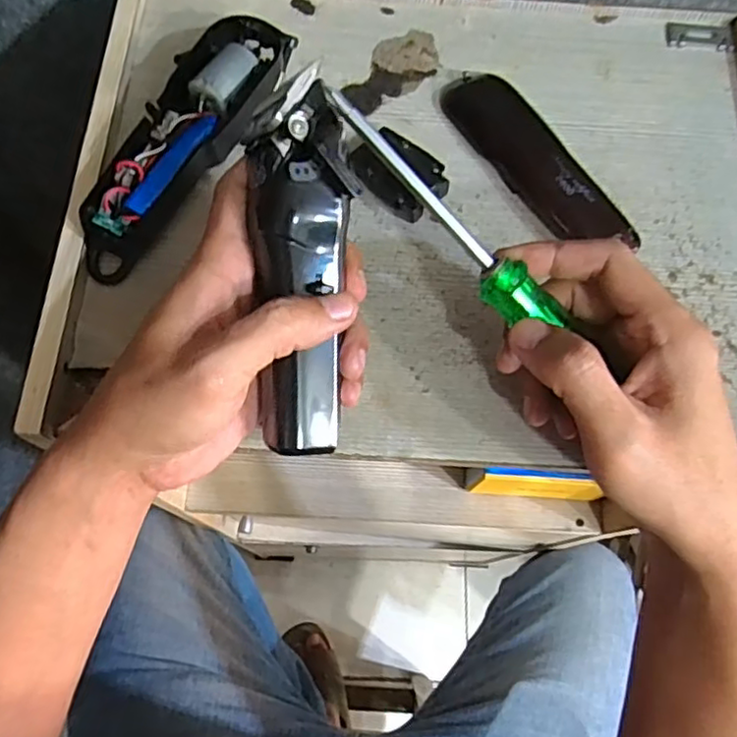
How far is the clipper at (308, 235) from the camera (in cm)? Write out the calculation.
Opposite edges: (303, 68), (324, 455)
Actual size: about 17.1 cm
Apparent size = sqrt((324 - 303)^2 + (455 - 68)^2) = 388 px
Focal length: about 650 px
Distance = focal length * actual size / apparent size = 650 * 17.1 / 388 = 28.6 cm
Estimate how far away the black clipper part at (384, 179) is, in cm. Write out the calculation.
Opposite edges: (349, 146), (420, 218)
Actual size: about 5.7 cm
Apparent size = sqrt((420 - 349)^2 + (218 - 146)^2) = 101 px
Distance = focal length * actual size / apparent size = 650 * 5.7 / 101 = 36.7 cm
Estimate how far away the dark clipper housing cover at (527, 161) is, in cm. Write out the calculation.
Opposite edges: (474, 73), (632, 249)
Actual size: about 13.5 cm
Apparent size = sqrt((632 - 474)^2 + (249 - 73)^2) = 237 px
Distance = focal length * actual size / apparent size = 650 * 13.5 / 237 = 37.0 cm
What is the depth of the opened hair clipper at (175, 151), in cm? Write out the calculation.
Opposite edges: (261, 19), (90, 276)
Actual size: about 16.8 cm
Apparent size = sqrt((261 - 90)^2 + (276 - 19)^2) = 309 px
Distance = focal length * actual size / apparent size = 650 * 16.8 / 309 = 35.3 cm
